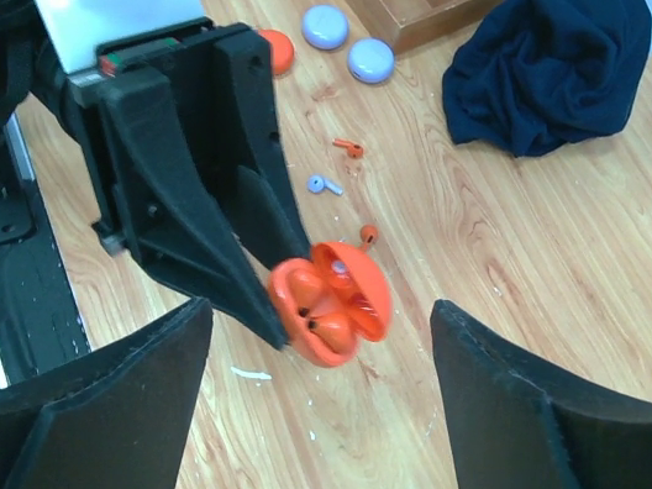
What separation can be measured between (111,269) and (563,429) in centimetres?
41.4

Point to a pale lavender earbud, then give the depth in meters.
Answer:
(324, 184), 0.463 meters

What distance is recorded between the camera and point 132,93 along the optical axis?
0.160 meters

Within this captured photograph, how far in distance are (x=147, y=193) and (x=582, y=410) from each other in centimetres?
17.8

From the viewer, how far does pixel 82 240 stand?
42.0 centimetres

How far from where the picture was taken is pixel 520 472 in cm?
7.4

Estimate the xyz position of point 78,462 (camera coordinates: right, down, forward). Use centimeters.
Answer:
(-3.7, 3.3, 7.3)

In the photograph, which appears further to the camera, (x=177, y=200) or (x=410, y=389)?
(x=410, y=389)

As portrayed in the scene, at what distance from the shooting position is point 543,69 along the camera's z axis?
0.452 metres

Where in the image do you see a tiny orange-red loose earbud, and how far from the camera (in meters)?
(347, 147), 0.481 meters

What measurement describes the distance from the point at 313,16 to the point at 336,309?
1.335 ft

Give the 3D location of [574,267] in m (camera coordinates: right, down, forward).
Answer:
(0.252, 0.023, 0.477)

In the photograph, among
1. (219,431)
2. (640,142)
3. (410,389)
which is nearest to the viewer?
(219,431)

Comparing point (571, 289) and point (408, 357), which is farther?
point (571, 289)

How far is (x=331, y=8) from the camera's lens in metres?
0.511

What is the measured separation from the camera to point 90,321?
0.399 meters

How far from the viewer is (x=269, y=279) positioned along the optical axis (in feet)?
0.664

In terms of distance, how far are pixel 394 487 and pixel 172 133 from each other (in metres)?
0.340

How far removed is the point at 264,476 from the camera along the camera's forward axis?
379 mm
